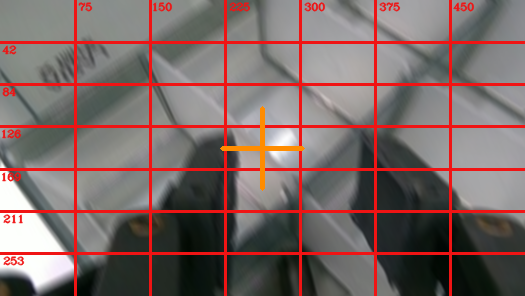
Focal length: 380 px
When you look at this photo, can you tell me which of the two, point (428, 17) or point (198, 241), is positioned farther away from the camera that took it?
point (428, 17)
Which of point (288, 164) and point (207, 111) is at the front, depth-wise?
point (207, 111)
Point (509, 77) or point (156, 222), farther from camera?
point (509, 77)
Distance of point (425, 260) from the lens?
6.5 centimetres
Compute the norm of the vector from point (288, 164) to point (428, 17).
8.2 centimetres
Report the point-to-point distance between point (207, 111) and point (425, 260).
6.6 centimetres
